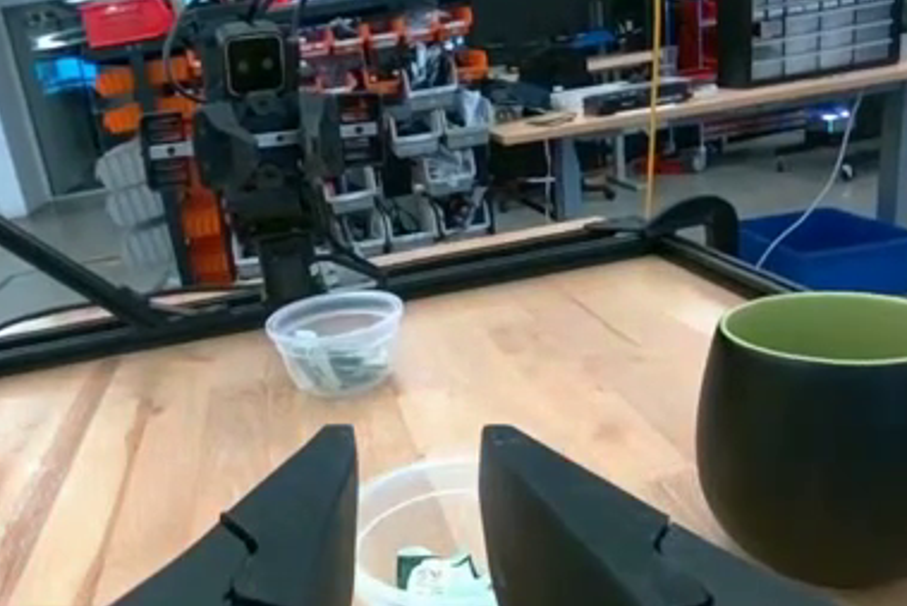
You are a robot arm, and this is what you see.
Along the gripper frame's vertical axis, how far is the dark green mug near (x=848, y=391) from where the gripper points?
0.066 m down
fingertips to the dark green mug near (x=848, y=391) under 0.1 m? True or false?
False
